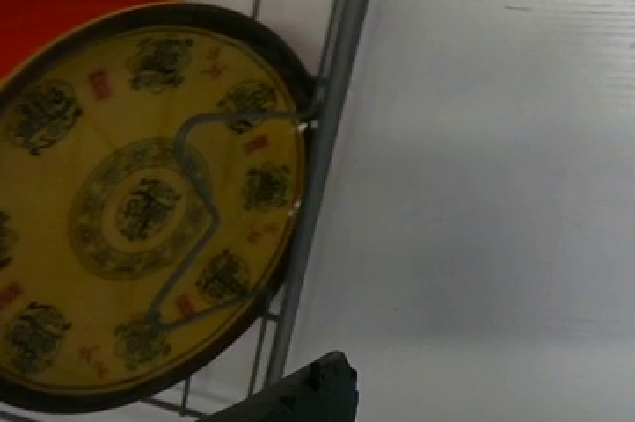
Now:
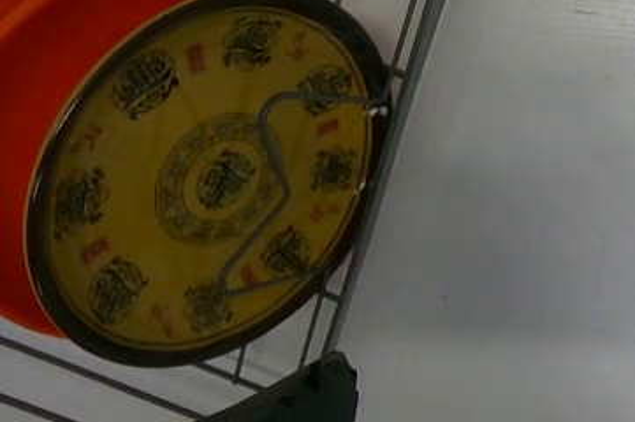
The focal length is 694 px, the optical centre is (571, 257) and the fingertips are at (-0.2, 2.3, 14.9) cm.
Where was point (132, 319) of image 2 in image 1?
[58, 364]
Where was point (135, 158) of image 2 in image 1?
[43, 196]
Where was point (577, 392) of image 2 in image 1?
[542, 393]
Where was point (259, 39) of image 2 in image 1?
[169, 59]
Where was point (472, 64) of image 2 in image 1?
[401, 69]
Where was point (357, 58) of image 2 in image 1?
[281, 72]
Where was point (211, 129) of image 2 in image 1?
[126, 158]
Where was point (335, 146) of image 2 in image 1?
[265, 163]
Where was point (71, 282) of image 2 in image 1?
out of view
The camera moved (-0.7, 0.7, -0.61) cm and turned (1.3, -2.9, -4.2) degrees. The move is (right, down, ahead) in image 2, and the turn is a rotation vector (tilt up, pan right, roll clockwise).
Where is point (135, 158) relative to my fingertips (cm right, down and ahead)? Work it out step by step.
Match in image 1: (43, 196)
Lens distortion: too large to triangulate
Depth ≈ 22.2 cm
Right of the camera ≈ -14.1 cm
Down from the camera ≈ -3.2 cm
From the fingertips = (right, down, depth) − fingertips = (-14.1, -3.2, 22.2) − (-0.2, 2.3, 14.9) = (-13.9, -5.5, 7.3) cm
Between the fingers? no
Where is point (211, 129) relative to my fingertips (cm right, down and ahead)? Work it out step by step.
Match in image 1: (126, 158)
Lens distortion: too large to triangulate
Depth ≈ 24.2 cm
Right of the camera ≈ -12.7 cm
Down from the camera ≈ -4.5 cm
From the fingertips = (right, down, depth) − fingertips = (-12.7, -4.5, 24.2) − (-0.2, 2.3, 14.9) = (-12.5, -6.8, 9.3) cm
Between the fingers? no
